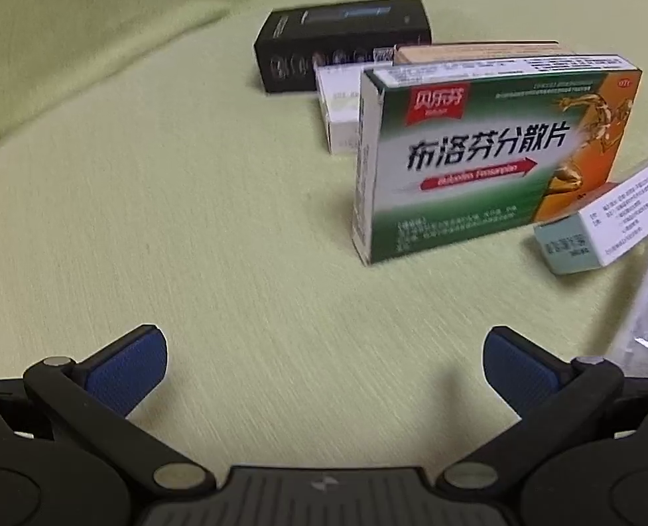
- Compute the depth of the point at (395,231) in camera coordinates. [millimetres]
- 216 mm
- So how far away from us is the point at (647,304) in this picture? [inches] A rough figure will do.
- 7 in
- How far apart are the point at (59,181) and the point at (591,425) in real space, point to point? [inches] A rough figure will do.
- 14 in
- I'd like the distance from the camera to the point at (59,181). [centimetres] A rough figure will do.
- 32 cm
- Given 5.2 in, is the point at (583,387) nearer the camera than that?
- Yep
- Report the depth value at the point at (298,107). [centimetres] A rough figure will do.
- 32 cm
